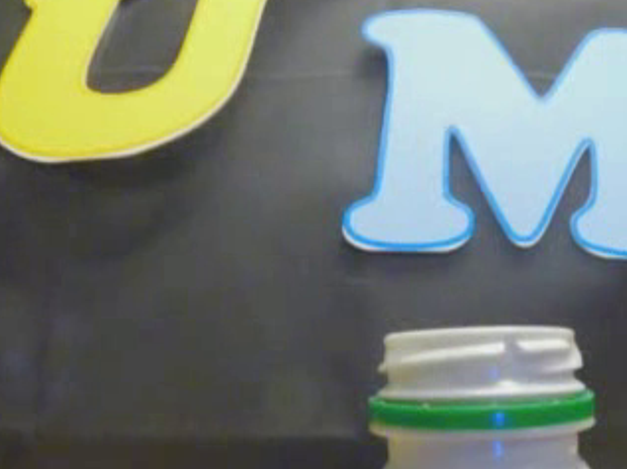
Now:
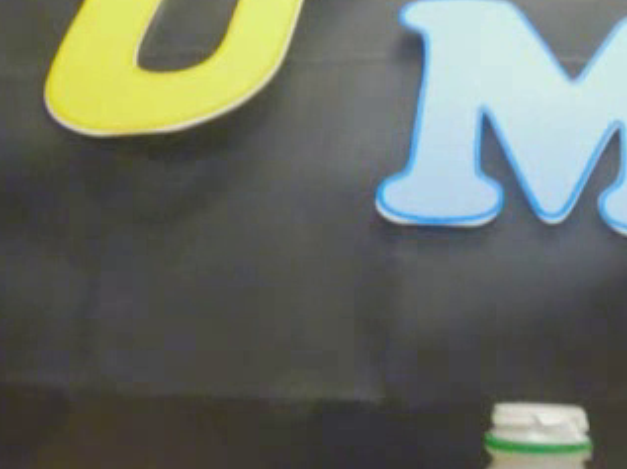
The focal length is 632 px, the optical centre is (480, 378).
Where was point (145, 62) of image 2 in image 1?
[95, 82]
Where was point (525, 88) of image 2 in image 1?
[492, 105]
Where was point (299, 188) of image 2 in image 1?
[262, 215]
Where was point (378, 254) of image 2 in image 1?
[346, 283]
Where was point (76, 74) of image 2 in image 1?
[22, 95]
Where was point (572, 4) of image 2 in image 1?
[537, 18]
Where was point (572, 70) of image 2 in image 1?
[540, 86]
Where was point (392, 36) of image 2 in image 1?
[354, 52]
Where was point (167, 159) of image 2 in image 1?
[122, 185]
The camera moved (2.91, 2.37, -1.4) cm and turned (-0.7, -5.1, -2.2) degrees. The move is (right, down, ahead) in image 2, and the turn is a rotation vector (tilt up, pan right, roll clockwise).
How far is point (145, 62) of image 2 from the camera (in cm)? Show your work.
Same point in image 1: (95, 82)
Lens distortion: too large to triangulate
Depth ≈ 56.0 cm
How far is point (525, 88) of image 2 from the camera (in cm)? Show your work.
Same point in image 1: (492, 105)
Lens distortion: too large to triangulate
Depth ≈ 58.5 cm
